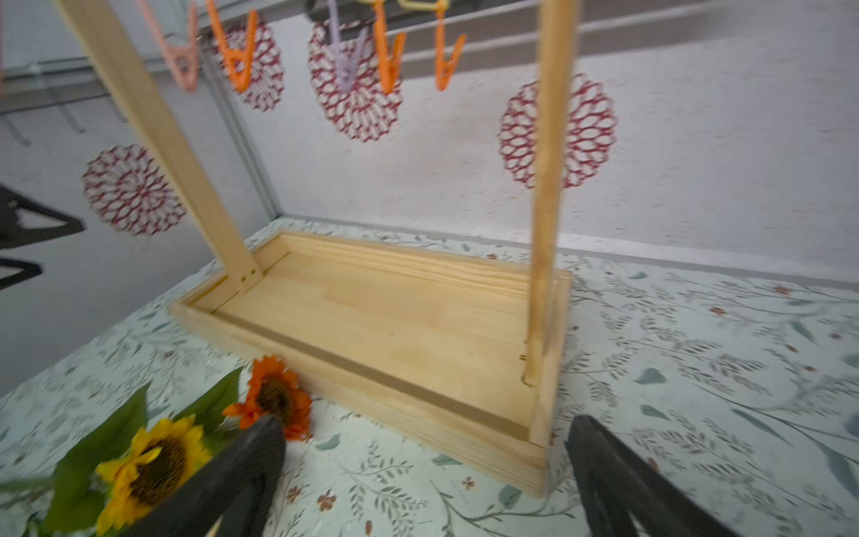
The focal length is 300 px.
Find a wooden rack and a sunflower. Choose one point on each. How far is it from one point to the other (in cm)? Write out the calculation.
Wooden rack: at (425, 338), depth ≈ 41.4 cm
Sunflower: at (275, 396), depth ≈ 31.6 cm
Difference in the image plane ≈ 16.1 cm
Depth difference = 41.4 − 31.6 = 9.8 cm
Distance = √(difference in the image plane² + depth difference²) = √(16.1² + 9.8²) = 18.8 cm
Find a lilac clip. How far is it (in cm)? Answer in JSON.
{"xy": [347, 71], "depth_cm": 55.5}
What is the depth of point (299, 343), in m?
0.443
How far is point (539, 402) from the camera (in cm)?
26.9
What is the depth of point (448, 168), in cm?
58.6
